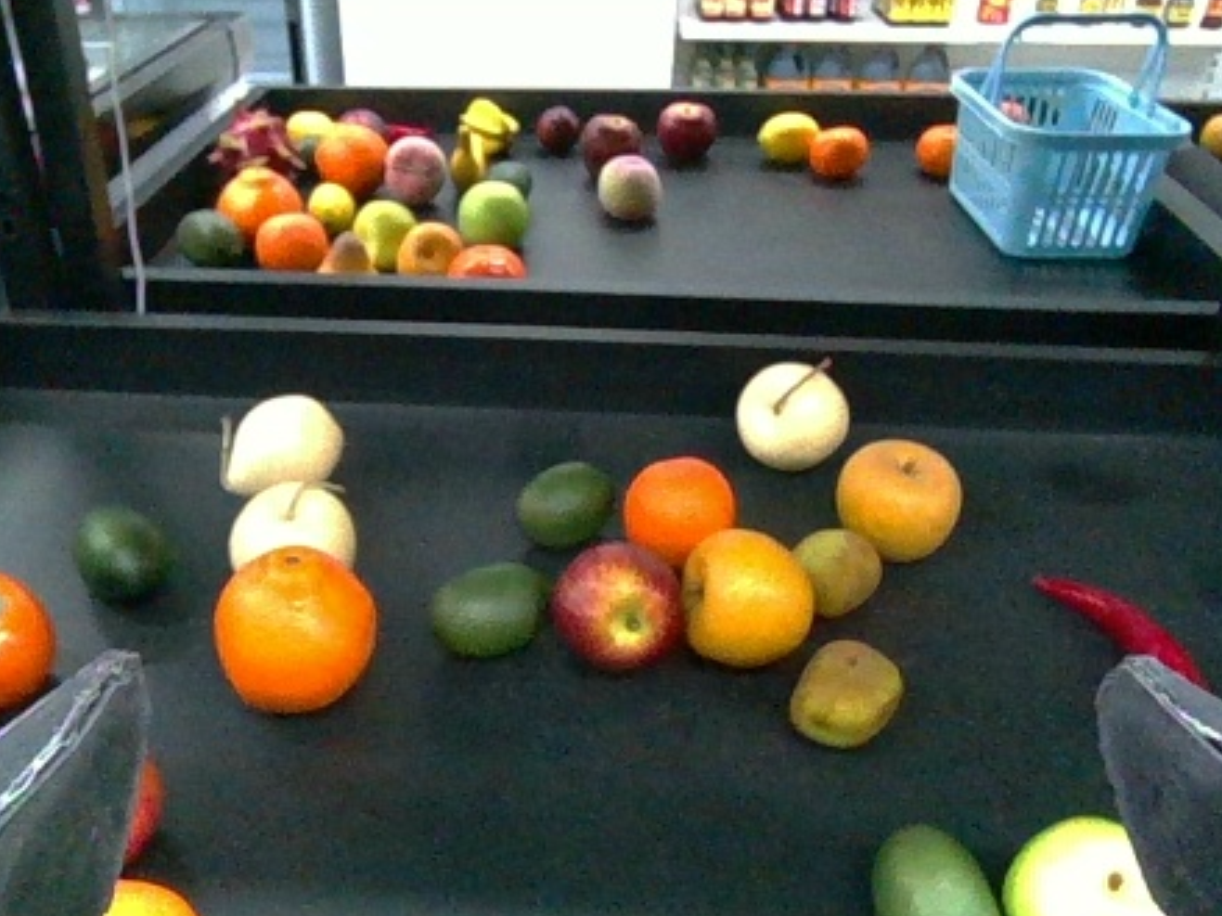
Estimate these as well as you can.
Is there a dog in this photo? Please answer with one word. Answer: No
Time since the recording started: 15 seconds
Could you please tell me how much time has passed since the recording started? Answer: 15 seconds
Would you say the red apple at (622, 605) is wider than 15cm? Yes or no? Answer: No
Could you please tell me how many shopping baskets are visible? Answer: There is one shopping basket visible.
How wide do my fingers need to spread to hold the yellow-orange round fruit at (750, 599) in centimetres? Answer: 8.3
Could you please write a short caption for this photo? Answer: Assorted fruits are spread across black display trays in a shop-like setting.
